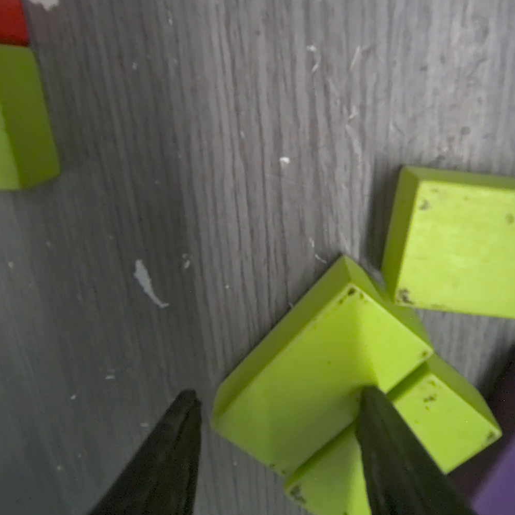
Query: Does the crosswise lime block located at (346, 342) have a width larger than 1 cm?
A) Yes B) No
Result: A)
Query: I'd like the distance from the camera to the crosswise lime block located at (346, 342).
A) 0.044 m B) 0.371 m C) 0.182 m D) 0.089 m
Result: D)
